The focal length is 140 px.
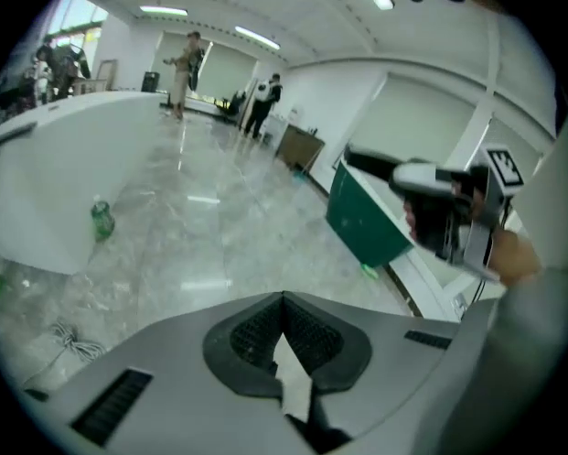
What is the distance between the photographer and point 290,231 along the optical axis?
1.146 metres

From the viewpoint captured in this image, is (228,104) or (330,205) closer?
(330,205)

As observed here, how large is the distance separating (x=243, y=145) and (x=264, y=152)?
470 mm

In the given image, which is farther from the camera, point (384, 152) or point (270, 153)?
point (270, 153)

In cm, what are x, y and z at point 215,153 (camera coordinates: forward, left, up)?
(157.4, 90.4, 97.7)

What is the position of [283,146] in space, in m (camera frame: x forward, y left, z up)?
(2.636, 0.016, 1.685)

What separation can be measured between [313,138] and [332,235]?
5.953 feet

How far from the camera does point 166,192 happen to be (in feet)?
2.561

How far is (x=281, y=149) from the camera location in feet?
8.850

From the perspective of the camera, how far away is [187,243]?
0.649 meters

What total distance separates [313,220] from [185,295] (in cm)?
130.2

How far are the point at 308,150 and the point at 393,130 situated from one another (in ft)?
4.840

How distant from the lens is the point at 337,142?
217.6 centimetres

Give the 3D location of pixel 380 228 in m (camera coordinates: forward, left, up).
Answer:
(1.139, -0.892, -0.012)

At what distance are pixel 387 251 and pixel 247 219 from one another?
131.2cm

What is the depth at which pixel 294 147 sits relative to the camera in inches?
92.14

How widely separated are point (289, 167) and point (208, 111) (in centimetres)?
402.7

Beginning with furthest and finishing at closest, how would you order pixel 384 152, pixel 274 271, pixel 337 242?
pixel 384 152
pixel 337 242
pixel 274 271

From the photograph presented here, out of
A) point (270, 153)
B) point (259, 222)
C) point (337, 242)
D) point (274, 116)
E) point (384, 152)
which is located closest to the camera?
point (259, 222)

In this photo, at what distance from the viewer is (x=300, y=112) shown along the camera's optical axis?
2.804 m

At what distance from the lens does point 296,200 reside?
1632mm

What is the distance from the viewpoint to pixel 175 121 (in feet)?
6.343

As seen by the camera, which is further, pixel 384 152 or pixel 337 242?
pixel 384 152
